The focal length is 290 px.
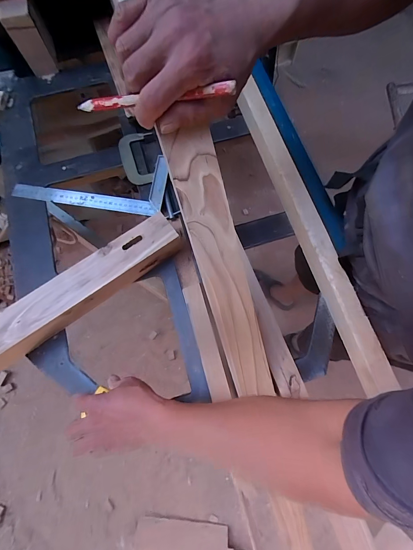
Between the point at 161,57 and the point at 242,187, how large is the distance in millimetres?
1291

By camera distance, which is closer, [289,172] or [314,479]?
[314,479]

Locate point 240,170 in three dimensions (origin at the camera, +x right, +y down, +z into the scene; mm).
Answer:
(177, -532, 1437)

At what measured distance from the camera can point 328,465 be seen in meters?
0.229

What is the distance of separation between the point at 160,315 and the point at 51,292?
880mm

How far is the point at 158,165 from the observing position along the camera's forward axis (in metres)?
0.574

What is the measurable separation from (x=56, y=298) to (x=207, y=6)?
1.345 ft

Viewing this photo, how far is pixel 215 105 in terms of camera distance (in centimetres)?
25.4

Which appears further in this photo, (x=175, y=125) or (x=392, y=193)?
(x=392, y=193)

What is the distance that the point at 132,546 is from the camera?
102.8 centimetres

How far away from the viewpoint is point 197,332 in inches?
18.98

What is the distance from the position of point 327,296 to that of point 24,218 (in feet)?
1.965

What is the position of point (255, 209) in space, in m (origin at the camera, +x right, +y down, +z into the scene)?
(0.258, -0.340, 1.468)

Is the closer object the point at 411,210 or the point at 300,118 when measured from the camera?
the point at 411,210

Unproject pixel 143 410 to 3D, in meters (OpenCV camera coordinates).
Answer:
(-0.079, 0.171, 0.368)

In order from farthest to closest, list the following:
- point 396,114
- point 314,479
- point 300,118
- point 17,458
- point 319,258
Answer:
point 300,118 → point 17,458 → point 396,114 → point 319,258 → point 314,479

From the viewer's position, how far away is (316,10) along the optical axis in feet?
0.868

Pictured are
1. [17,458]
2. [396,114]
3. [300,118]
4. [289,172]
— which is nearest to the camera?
[289,172]

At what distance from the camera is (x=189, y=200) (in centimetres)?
30.4

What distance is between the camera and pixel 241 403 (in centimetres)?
31.4

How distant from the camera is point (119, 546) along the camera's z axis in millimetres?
1028

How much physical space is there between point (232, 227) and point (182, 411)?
0.226 meters

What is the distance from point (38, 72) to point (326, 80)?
54.01 inches
